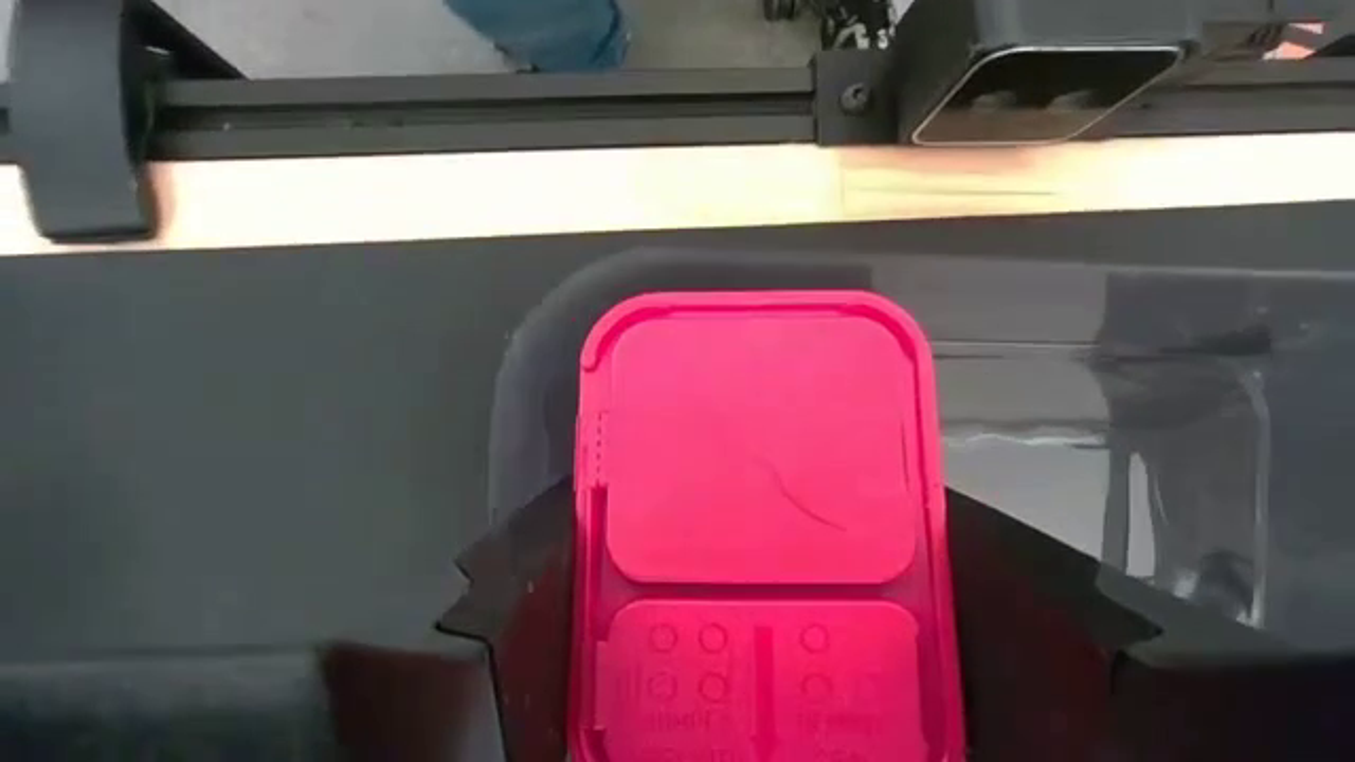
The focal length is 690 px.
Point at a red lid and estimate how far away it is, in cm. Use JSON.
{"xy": [765, 627], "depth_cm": 8.0}
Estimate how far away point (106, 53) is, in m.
0.157
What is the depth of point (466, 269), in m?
0.171
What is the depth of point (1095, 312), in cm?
18.1
